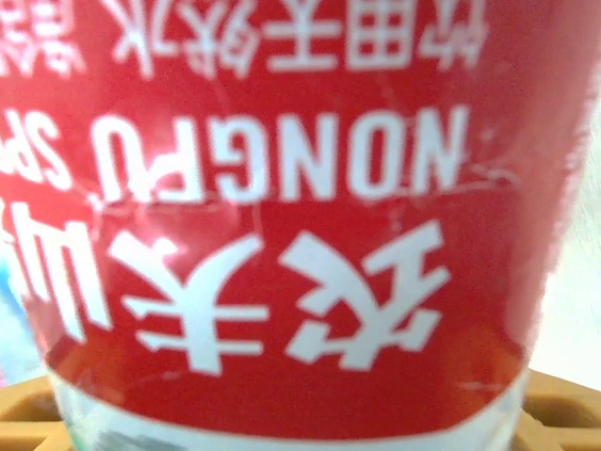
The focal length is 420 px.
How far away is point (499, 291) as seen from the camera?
0.053m

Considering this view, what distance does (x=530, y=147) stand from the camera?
48mm

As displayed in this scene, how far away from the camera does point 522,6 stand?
4.2 centimetres

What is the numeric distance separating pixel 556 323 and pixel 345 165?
0.124 m

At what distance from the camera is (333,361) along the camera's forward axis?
0.160 feet

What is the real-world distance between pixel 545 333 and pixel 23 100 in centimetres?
14.9

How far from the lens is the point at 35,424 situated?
0.200 feet

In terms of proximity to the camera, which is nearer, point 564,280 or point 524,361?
point 524,361

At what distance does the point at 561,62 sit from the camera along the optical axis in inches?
1.84

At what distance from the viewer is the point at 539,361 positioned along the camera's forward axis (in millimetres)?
137

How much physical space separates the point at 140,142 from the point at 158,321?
20mm

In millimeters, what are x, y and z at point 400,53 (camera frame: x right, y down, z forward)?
(10, -17, 41)

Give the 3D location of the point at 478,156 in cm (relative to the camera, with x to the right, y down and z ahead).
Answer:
(2.0, -0.8, 4.6)

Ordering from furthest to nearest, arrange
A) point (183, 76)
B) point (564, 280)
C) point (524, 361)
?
point (564, 280)
point (524, 361)
point (183, 76)

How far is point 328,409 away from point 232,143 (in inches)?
1.29

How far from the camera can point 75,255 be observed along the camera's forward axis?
0.158ft

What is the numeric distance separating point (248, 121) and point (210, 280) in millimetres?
18

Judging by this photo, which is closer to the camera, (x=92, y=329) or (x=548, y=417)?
(x=92, y=329)

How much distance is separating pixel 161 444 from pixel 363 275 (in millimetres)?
33

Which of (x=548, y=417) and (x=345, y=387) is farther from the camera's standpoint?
(x=548, y=417)

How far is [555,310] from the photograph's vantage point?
13.3cm

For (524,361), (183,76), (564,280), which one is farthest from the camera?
(564,280)

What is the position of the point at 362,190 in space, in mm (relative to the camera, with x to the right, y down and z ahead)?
(7, -4, 44)
